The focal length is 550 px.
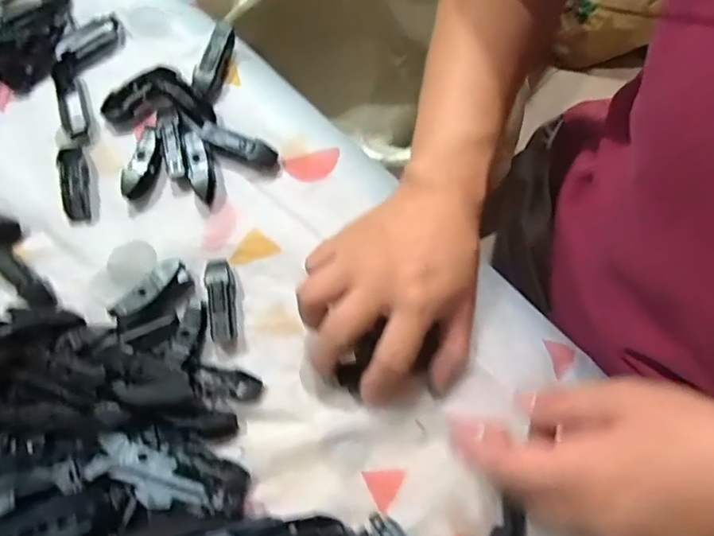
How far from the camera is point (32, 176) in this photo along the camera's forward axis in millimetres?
377

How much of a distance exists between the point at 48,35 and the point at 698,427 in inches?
18.23

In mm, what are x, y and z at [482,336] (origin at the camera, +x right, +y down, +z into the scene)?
(79, 43, 346)

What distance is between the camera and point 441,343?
0.325m

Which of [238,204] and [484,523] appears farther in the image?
[238,204]

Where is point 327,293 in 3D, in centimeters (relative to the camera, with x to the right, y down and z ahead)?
(-1.6, 1.4, 31.0)

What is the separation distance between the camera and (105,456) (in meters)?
0.310

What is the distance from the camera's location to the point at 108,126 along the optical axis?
1.252ft

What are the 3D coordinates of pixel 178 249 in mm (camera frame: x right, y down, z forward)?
(-117, -12, 361)

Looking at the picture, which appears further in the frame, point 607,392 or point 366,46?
point 366,46

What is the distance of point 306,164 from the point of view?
1.238ft

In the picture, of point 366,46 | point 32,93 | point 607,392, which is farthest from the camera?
point 366,46

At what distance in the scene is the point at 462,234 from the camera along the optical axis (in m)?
0.314

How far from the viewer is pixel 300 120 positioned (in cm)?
38.8

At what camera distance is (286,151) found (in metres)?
0.379

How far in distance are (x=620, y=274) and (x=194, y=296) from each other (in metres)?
0.265

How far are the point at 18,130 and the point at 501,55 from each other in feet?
1.085

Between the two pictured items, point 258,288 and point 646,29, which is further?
point 646,29

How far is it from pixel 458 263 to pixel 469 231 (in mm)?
22

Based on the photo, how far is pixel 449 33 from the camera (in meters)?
0.330

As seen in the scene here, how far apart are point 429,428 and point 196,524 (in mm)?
143

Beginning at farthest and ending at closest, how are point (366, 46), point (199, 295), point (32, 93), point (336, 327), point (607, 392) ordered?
point (366, 46), point (32, 93), point (199, 295), point (336, 327), point (607, 392)

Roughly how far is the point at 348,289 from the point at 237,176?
0.415 feet
